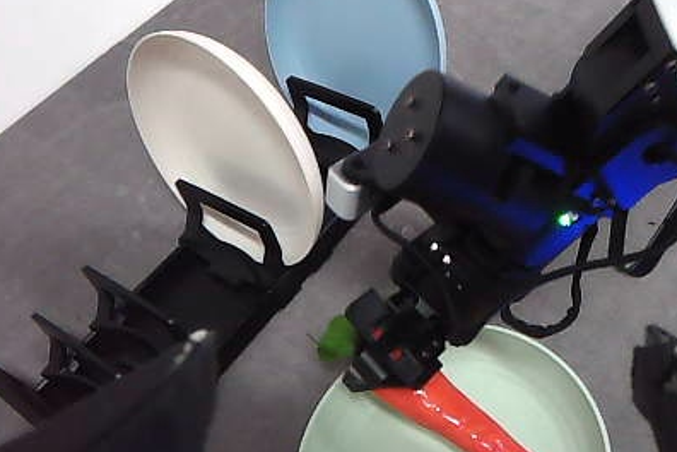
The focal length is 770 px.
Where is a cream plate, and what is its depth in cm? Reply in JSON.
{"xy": [217, 139], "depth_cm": 62.0}
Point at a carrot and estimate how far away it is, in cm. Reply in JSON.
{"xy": [469, 423], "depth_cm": 49.2}
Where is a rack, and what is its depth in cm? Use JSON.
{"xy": [125, 333], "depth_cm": 59.8}
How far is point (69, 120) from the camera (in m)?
0.838
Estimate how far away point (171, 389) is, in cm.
11.0
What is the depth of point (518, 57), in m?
0.777
